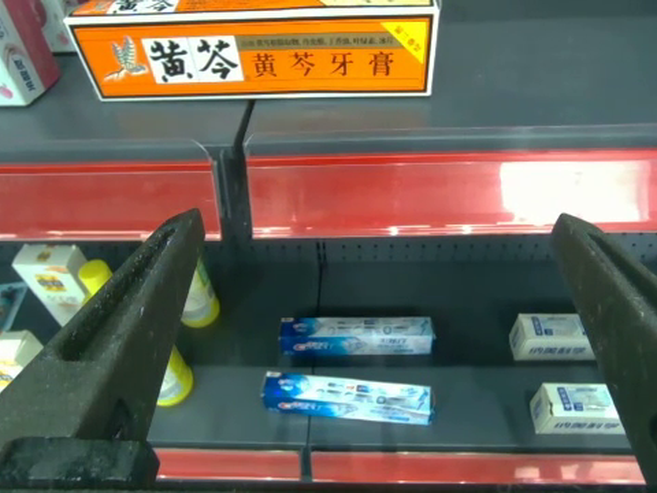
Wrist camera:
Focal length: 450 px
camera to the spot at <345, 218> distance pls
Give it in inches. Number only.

8.9

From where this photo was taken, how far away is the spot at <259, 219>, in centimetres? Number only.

22.7

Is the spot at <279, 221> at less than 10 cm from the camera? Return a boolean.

False

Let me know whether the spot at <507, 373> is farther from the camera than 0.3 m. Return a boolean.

True

